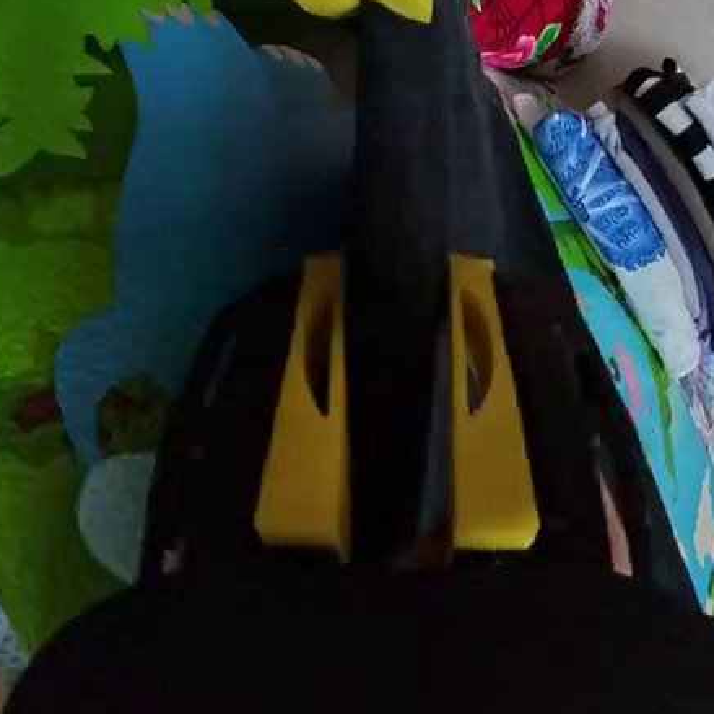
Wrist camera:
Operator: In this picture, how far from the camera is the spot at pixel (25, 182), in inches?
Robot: 5.7 in from the camera.
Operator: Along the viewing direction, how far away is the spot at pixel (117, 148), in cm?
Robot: 17.4 cm or so.
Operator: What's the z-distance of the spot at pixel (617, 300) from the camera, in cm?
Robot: I'd estimate 53.1 cm.
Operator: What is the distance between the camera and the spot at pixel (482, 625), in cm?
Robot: Approximately 5.0 cm.
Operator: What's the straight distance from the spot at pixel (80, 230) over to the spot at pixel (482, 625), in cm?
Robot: roughly 18.0 cm
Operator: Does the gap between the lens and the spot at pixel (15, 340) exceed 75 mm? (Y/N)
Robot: Y
